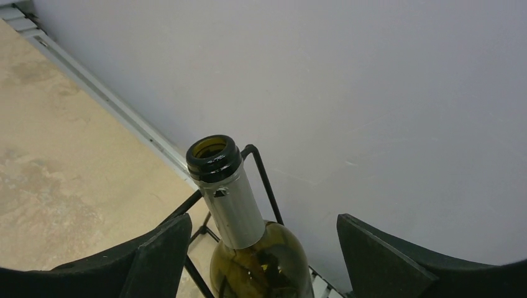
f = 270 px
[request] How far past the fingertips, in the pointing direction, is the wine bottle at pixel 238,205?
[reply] 8 millimeters
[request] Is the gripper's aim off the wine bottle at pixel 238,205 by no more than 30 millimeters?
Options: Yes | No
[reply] Yes
